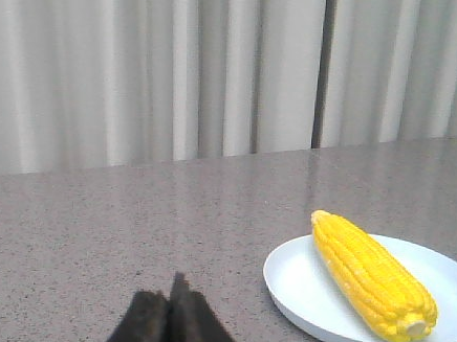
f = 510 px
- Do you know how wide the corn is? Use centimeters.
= 5.2
